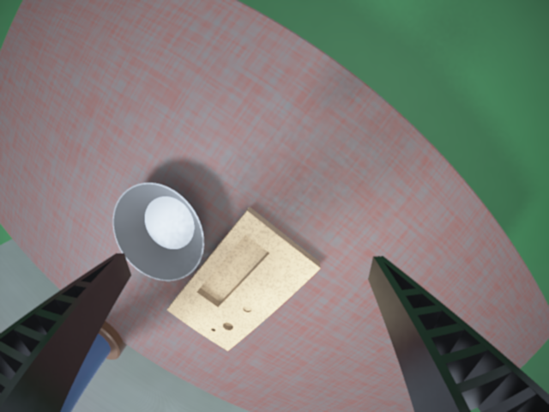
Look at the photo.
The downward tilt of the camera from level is 73°.
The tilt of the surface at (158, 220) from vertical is 90°.
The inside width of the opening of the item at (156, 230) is 4 in.
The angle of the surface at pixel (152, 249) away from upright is 32°.
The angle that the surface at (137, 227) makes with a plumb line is 32°.
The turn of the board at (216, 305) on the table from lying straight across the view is 51°.
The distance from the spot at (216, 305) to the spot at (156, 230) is 5 in.
